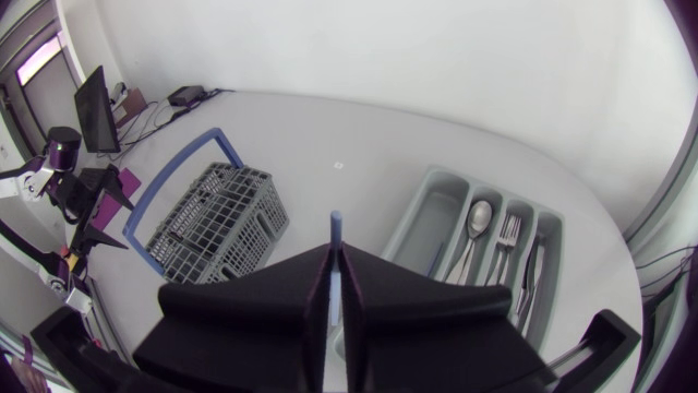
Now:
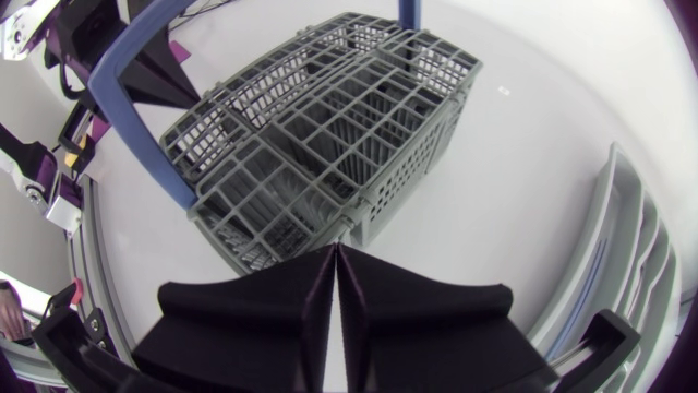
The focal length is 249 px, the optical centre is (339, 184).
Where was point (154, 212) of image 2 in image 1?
[141, 292]
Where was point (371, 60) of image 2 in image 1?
[217, 197]
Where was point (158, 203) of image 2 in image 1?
[143, 287]
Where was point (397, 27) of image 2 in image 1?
[232, 170]
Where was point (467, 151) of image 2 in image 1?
[302, 221]
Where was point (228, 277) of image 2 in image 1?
hidden
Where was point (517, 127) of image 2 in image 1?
[344, 190]
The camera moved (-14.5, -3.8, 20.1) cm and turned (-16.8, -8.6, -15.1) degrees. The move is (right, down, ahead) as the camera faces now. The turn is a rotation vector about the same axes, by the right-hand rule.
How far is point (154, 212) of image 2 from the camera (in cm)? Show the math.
Same point in image 1: (141, 292)
Lens distortion: too large to triangulate
Depth ≈ 26.1 cm
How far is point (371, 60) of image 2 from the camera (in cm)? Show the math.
Same point in image 1: (217, 197)
Lens distortion: too large to triangulate
Depth ≈ 16.6 cm
